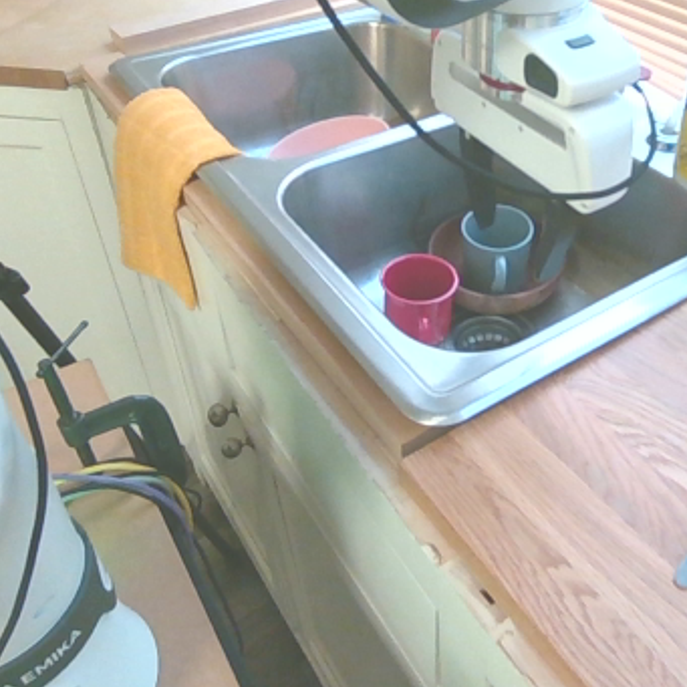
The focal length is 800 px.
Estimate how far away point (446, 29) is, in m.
0.457
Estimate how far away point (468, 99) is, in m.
0.616
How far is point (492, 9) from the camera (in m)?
0.453
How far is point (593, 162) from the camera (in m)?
0.512
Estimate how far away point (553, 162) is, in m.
0.549
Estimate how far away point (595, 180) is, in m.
0.520
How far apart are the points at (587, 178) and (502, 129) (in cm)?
9.6
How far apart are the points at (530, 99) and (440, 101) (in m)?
0.142
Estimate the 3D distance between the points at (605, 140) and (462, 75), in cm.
15.3
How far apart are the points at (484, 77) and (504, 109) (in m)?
0.030
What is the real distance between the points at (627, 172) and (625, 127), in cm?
3.3
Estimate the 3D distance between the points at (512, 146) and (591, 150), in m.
0.090
